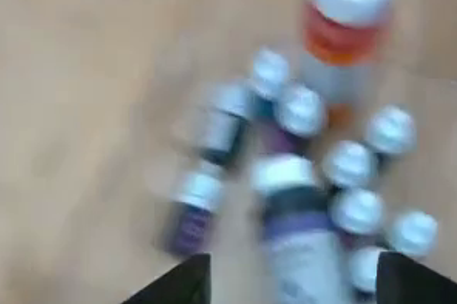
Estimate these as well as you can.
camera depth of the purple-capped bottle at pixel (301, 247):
20.4 centimetres
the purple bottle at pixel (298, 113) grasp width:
2.1 centimetres
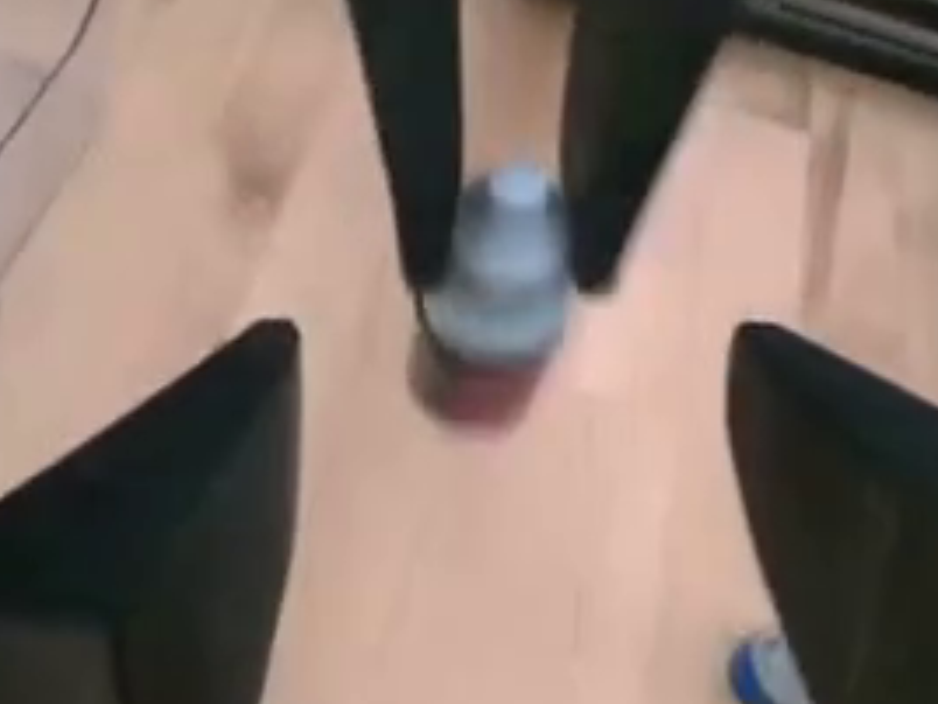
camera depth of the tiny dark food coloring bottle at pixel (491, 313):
12.8 centimetres
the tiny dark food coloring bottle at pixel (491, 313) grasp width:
1.5 centimetres
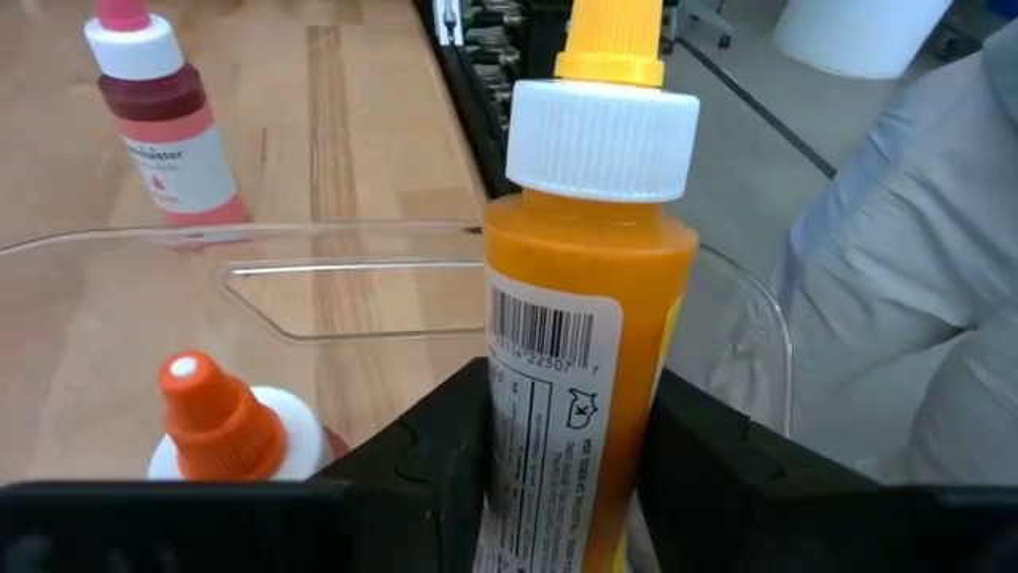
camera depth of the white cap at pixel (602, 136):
6.9 centimetres
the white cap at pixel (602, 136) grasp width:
1.5 centimetres
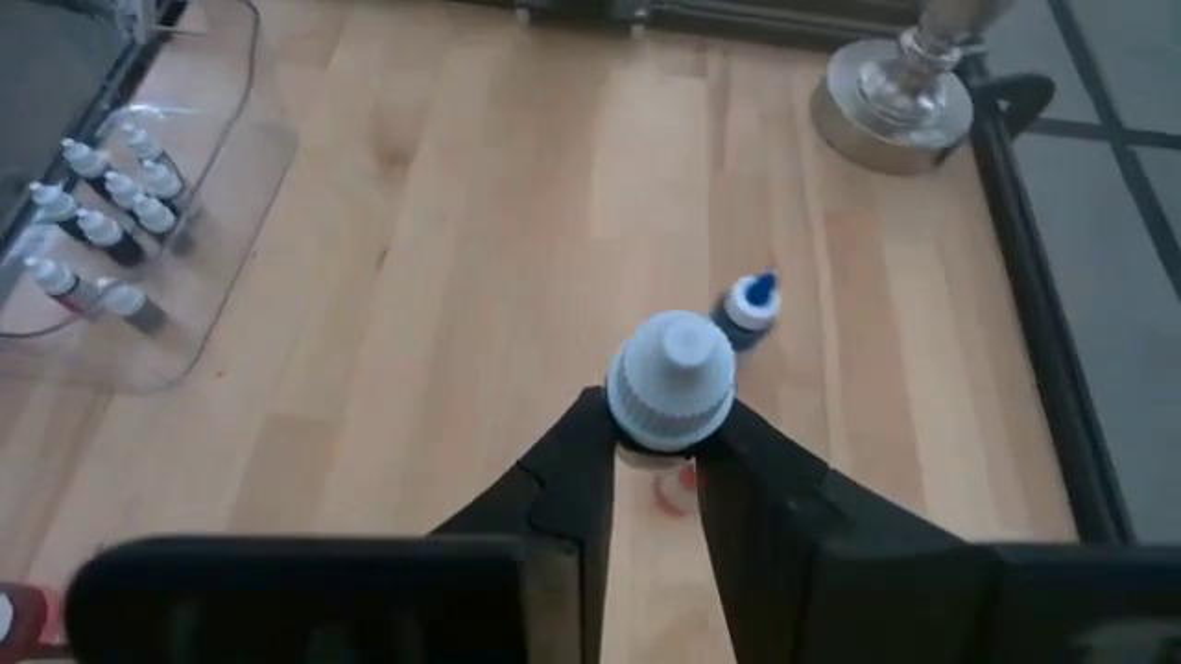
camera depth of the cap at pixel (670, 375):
7.4 centimetres
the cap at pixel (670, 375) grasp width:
1.8 centimetres
